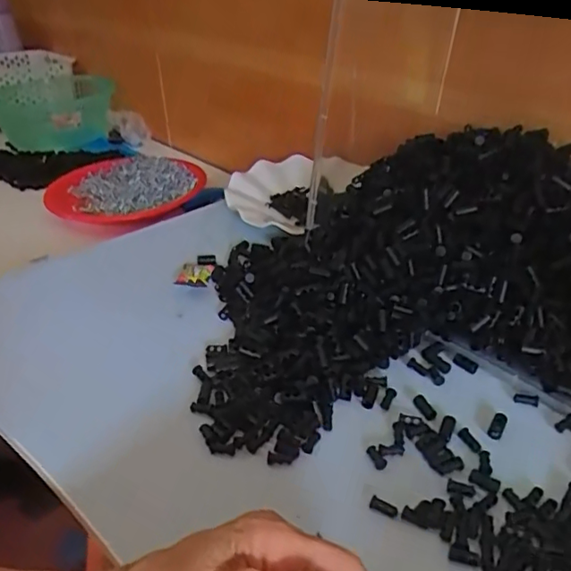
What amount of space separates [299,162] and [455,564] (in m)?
0.500

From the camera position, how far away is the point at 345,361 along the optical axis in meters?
0.431

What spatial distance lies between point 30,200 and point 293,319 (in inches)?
24.01

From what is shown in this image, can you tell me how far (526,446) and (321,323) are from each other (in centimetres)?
17.2

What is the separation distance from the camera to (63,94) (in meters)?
1.274

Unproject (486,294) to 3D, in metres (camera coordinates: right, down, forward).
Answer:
(0.159, 0.007, 0.453)

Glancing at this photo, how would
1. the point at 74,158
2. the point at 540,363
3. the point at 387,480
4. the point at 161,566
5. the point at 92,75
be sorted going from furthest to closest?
1. the point at 92,75
2. the point at 74,158
3. the point at 540,363
4. the point at 387,480
5. the point at 161,566

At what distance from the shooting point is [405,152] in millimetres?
560

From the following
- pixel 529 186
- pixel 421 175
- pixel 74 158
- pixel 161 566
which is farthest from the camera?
pixel 74 158

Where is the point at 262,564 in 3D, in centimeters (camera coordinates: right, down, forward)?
(-1.0, 12.2, 25.0)

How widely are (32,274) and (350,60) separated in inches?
18.01

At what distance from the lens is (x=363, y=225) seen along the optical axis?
509 mm

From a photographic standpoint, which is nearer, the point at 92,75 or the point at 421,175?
the point at 421,175

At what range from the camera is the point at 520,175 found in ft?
1.540

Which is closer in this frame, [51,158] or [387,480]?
[387,480]

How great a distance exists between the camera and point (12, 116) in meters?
1.119

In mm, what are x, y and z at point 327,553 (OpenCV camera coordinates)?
(19, 120, 256)

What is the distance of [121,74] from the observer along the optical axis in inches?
44.97

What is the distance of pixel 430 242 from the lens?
0.480 metres

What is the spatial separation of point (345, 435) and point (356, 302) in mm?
126

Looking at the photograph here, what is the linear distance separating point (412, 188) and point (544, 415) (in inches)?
8.42

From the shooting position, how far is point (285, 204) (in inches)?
26.68

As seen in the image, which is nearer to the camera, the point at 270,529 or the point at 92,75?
the point at 270,529
